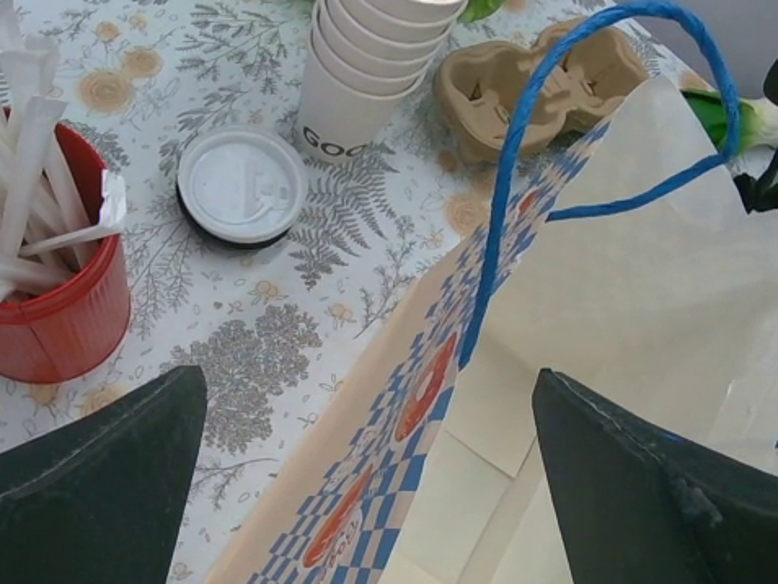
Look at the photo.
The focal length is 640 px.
In Hebrew reading order, which of the red cup at (49, 340) or the white lid at (242, 173) would be read first? -> the white lid
Which way should a wrist camera swing, left or right, to re-center its view from the red cup at (49, 340) to the white lid at (242, 173)? -> right
